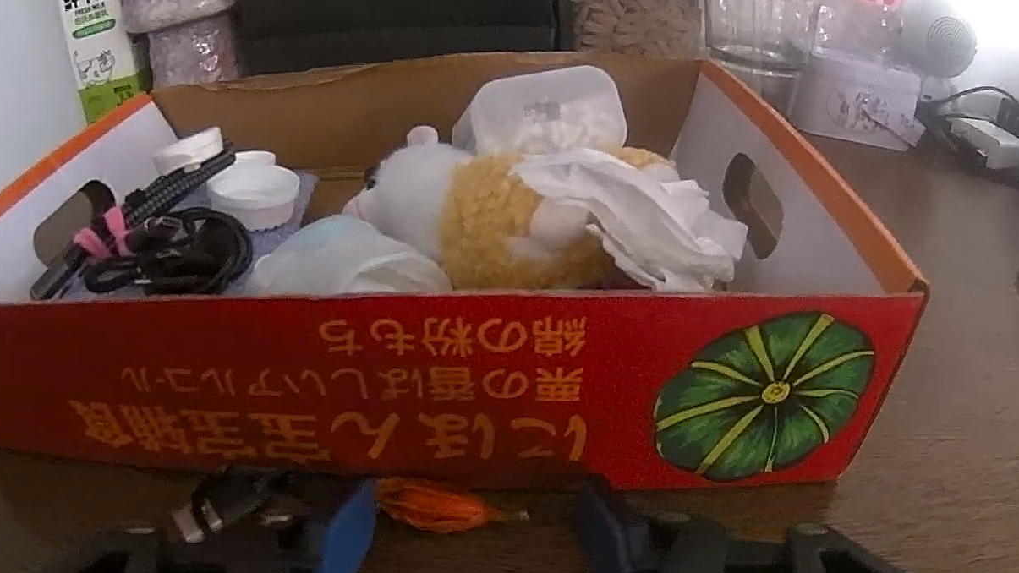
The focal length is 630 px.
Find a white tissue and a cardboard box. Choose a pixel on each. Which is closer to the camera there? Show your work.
White tissue: pixel (660, 227), depth ≈ 18.0 cm
Cardboard box: pixel (758, 384), depth ≈ 14.2 cm
Comparison: 14.2 < 18.0
Closer: cardboard box
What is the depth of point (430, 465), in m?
0.169
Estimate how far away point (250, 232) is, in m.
0.254
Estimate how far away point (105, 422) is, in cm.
16.9
